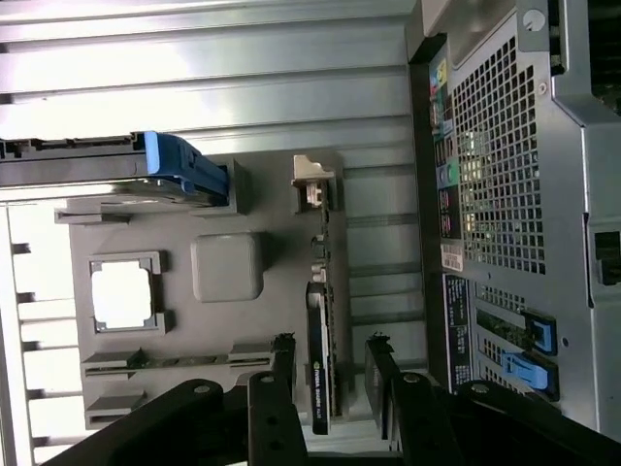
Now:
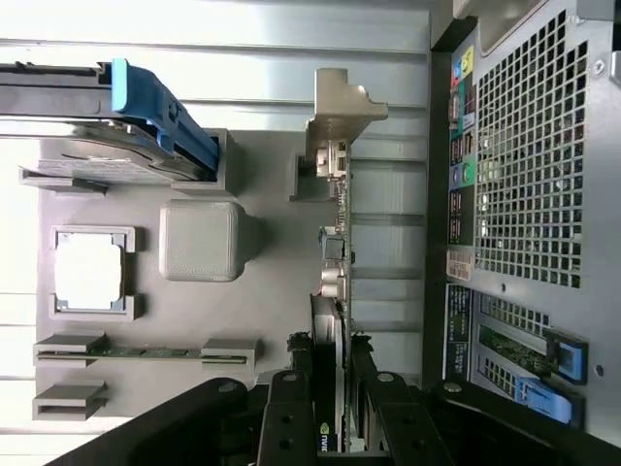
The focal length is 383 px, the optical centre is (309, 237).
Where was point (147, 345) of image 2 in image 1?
[180, 355]
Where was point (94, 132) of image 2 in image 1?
[131, 188]
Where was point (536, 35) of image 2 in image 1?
[494, 55]
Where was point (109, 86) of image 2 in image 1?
[142, 152]
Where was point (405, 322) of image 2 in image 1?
[409, 312]
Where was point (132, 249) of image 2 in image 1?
[158, 271]
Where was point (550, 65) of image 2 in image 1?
[507, 83]
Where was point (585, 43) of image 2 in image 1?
[531, 67]
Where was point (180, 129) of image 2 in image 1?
[197, 171]
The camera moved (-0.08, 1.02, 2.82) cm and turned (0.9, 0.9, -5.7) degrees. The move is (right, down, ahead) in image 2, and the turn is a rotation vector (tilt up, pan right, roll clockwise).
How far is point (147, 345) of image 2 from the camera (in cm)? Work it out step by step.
In image 1: (180, 355)
Lens distortion: small
Without the rotation = (180, 355) rotated by (-0.9, -0.9, 5.7) degrees = (161, 348)
Disparity in x = 161 − 147 = 14 px
Pixels from centre = 161 − 309 = -148 px
Depth = (focal length × move right − pixels from centre × move ahead) / disparity = (383 × (-0.08) − (-148) × 2.82) / 14 = (-30.64 − (-417.36)) / 14 = 386.72 / 14 = 27.6 cm
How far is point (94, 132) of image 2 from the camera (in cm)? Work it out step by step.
In image 1: (131, 188)
Lens distortion: small
Without the rotation = (131, 188) rotated by (-0.9, -0.9, 5.7) degrees = (130, 176)
Disparity in y = 176 − 132 = 44 px
Pixels from centre = 176 − 237 = -61 px
Depth = (focal length × move down − pixels from centre × move ahead) / disparity = (383 × 1.02 − (-61) × 2.82) / 44 = (390.66 − (-172.02)) / 44 = 562.68 / 44 = 12.8 cm
